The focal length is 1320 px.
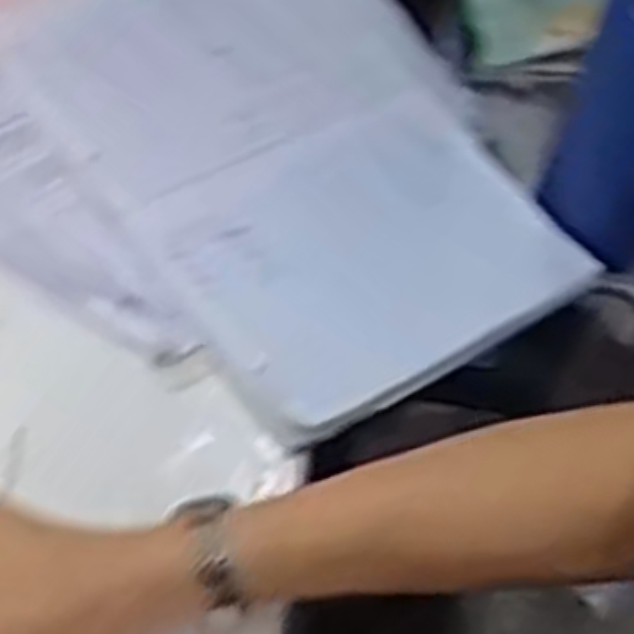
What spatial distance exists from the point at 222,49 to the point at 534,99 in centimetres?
25.5

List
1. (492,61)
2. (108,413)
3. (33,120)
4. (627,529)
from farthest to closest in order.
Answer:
(492,61)
(33,120)
(108,413)
(627,529)

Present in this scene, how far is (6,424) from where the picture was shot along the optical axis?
0.603 m

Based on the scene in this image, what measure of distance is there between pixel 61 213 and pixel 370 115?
0.183m

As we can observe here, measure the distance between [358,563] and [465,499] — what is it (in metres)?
0.049

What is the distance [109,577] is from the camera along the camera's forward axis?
503mm

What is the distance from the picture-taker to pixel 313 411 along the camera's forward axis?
619mm

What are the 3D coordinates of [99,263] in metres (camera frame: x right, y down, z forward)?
(-0.108, -0.027, 0.651)

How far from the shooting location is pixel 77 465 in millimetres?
606

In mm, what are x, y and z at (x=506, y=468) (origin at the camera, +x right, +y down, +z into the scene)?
(70, 56, 494)

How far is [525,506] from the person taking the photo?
1.621 feet

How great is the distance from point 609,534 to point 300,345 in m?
0.199

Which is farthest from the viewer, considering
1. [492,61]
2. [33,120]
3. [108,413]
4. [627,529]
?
[492,61]

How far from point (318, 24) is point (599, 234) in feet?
0.701

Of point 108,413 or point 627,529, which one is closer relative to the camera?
point 627,529

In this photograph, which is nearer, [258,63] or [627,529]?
[627,529]

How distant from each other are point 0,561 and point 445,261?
11.82 inches

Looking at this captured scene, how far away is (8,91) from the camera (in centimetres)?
69.7

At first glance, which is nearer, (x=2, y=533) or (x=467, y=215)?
(x=2, y=533)

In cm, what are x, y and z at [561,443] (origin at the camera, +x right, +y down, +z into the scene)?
(9.1, 4.7, 49.7)

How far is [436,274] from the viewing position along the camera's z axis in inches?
27.19

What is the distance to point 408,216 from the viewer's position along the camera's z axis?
70.3cm

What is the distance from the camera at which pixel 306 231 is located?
2.236 ft
